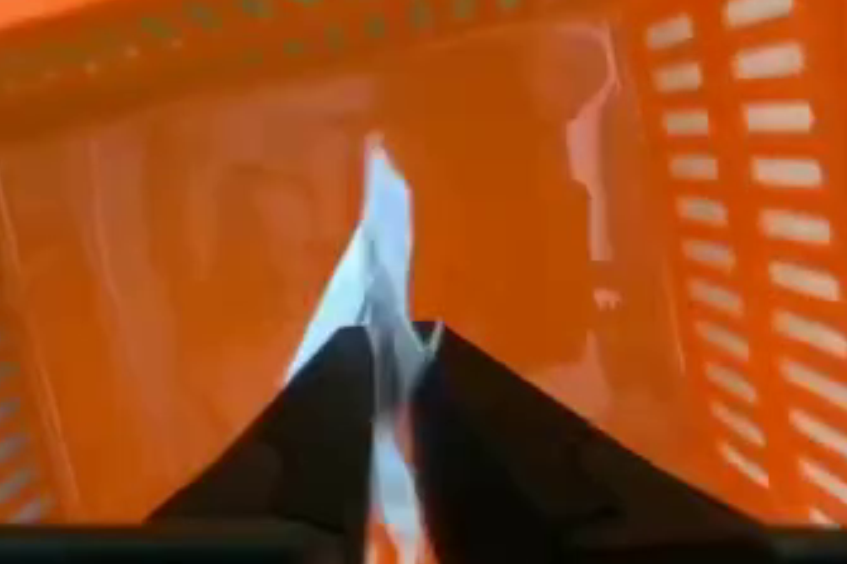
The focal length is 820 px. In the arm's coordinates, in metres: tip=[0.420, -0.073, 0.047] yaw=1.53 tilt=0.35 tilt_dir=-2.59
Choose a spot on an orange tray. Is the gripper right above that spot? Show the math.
Orange tray: pixel (256, 236)
Going straight down, the gripper lands at: (412, 299)
Gap right in the picture ≈ -0.028 m
Gap up in the picture ≈ 0.011 m
Picture right, in the arm's axes = (cos(yaw), sin(yaw)) = (cos(1.53), sin(1.53)) = (0.041, 0.999)
Picture up, in the arm's axes = (-sin(yaw), cos(yaw)) = (-0.999, 0.041)
Move = gap right * picture right + gap up * picture up = -0.028 * (0.041, 0.999) + 0.011 * (-0.999, 0.041) = (-0.012, -0.028) m
Goal = tip + move = (0.420, -0.073) + (-0.012, -0.028) = (0.408, -0.101) m
Length of the move = sqrt((-0.012)^2 + (-0.028)^2) = 0.030 m
Lined up (within 0.02 m)? 0.030 >= 0.02, so no
